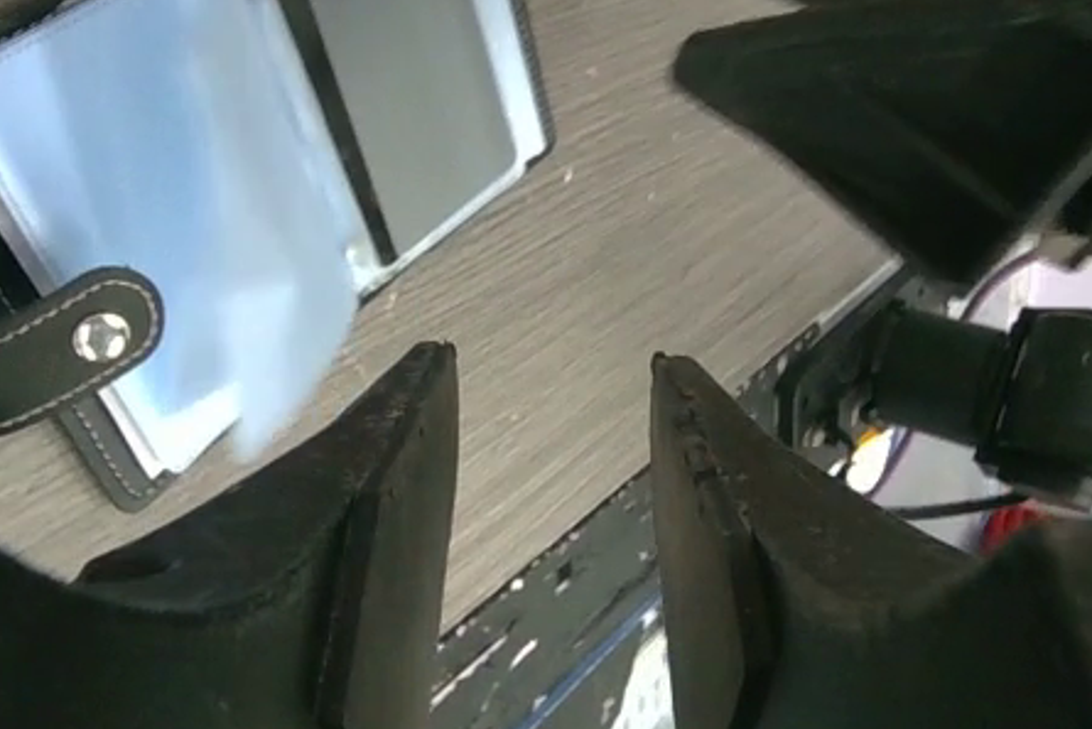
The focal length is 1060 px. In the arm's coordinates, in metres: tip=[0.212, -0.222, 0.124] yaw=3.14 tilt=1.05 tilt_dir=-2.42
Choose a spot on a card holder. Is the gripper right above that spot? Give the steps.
Card holder: pixel (202, 143)
Where the gripper would land: (140, 246)
Offset right in the image ≈ 0.019 m
Offset up in the image ≈ 0.018 m
Image right, in the arm's axes = (cos(yaw), sin(yaw)) = (cos(3.14), sin(3.14)) = (-1.000, 0.002)
Image up, in the arm's axes = (-sin(yaw), cos(yaw)) = (-0.002, -1.000)
Move = offset right * image right + offset up * image up = 0.019 * (-1.000, 0.002) + 0.018 * (-0.002, -1.000) = (-0.019, -0.018) m
Target = tip + move = (0.212, -0.222) + (-0.019, -0.018) = (0.193, -0.240) m
Length of the move = sqrt((-0.019)^2 + (-0.018)^2) = 0.026 m
Lined up (within 0.02 m)? 0.026 >= 0.02, so no
